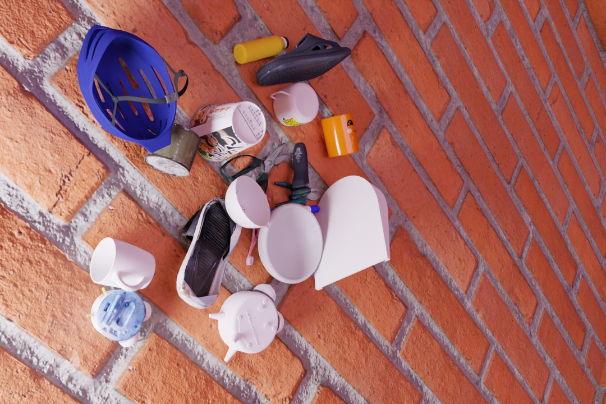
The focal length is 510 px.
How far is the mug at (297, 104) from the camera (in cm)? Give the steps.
Edges: (274, 111), (318, 97)
Real size ≈ 10.7 cm
Apparent size = sqrt((318 - 274)^2 + (111 - 97)^2) = 46 px
Distance from the camera = focal length * real size / apparent size = 510 * 10.7 / 46 = 118.6 cm
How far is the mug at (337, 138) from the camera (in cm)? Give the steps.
Edges: (336, 115), (344, 155)
Real size ≈ 10.1 cm
Apparent size = sqrt((344 - 336)^2 + (155 - 115)^2) = 41 px
Distance from the camera = focal length * real size / apparent size = 510 * 10.1 / 41 = 125.6 cm
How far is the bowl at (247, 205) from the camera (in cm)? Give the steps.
Edges: (246, 176), (247, 228)
Real size ≈ 10.9 cm
Apparent size = sqrt((247 - 246)^2 + (228 - 176)^2) = 52 px
Distance from the camera = focal length * real size / apparent size = 510 * 10.9 / 52 = 106.9 cm
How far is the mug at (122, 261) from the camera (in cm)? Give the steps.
Edges: (91, 256), (153, 276)
Real size ≈ 11.3 cm
Apparent size = sqrt((153 - 91)^2 + (276 - 256)^2) = 65 px
Distance from the camera = focal length * real size / apparent size = 510 * 11.3 / 65 = 88.7 cm
